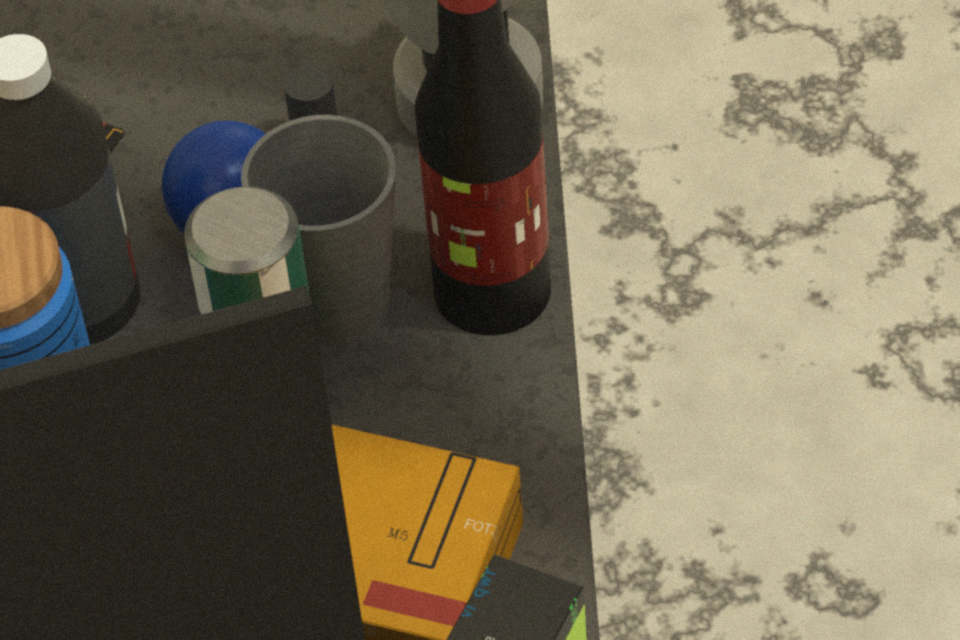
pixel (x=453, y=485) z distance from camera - 1.37 m
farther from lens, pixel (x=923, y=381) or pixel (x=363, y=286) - pixel (x=923, y=381)
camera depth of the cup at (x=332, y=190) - 1.48 m
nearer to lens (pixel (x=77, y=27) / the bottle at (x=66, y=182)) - the bottle at (x=66, y=182)
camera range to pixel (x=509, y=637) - 1.17 m
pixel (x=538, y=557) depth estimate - 1.40 m
